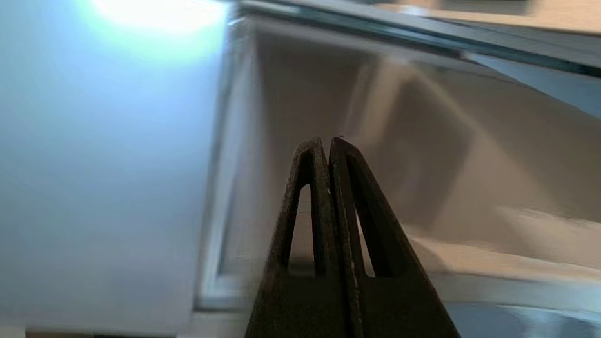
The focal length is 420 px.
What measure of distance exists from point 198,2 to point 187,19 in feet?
0.10

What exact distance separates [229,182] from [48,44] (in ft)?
1.15

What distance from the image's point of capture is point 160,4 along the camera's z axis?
24.57 inches

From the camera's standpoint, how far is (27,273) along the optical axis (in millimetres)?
731

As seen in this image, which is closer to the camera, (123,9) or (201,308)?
(123,9)

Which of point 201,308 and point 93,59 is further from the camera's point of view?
point 201,308

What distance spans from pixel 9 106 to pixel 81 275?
317 millimetres

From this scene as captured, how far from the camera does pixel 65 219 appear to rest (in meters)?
0.71

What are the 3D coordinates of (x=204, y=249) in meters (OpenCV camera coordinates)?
(-0.194, 0.160, 0.837)

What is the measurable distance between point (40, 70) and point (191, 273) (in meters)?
0.43

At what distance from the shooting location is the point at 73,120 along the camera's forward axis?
0.66 m

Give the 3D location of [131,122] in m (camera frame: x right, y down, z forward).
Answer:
(-0.276, -0.077, 0.675)

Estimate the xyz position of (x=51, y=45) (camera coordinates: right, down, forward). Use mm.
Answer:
(-376, -187, 617)

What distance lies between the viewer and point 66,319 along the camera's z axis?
2.524ft

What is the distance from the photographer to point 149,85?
660 mm

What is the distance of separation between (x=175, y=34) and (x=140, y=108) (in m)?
0.13

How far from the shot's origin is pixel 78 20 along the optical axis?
2.006 feet

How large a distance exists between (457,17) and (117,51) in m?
0.53

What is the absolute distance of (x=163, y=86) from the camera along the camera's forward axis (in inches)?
26.17

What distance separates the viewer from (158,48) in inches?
25.37
